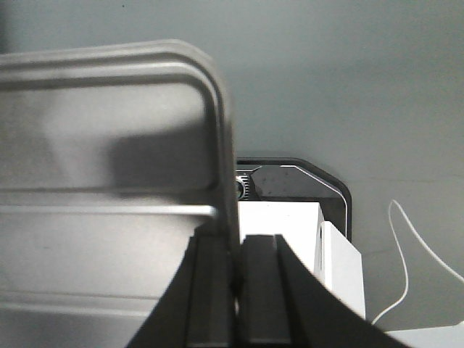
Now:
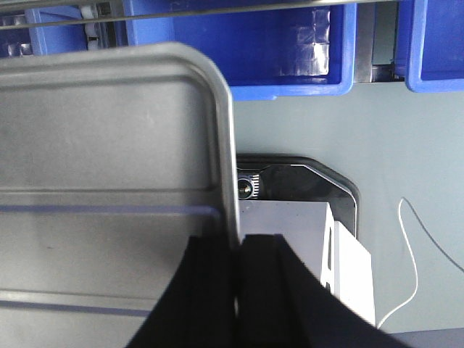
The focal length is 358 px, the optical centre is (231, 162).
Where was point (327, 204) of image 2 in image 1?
[318, 204]
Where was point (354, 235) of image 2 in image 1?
[345, 235]
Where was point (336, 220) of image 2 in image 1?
[326, 220]
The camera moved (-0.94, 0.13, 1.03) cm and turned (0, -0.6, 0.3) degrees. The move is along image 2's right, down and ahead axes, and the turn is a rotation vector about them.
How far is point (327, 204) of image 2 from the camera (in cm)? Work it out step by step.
Same point in image 1: (318, 204)
Lens distortion: small
Corrected for the turn = (318, 204) rotated by (0, 0.6, -0.3) degrees = (322, 204)
Parallax in x = 322 - 327 = -5 px, too small to triangulate
Estimated depth ≈ 93.0 cm
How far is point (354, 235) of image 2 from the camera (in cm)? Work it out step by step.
Same point in image 1: (345, 235)
Lens distortion: small
Corrected for the turn = (345, 235) rotated by (0, 0.6, -0.3) degrees = (350, 235)
Parallax in x = 350 - 354 = -4 px, too small to triangulate
Estimated depth ≈ 101.0 cm
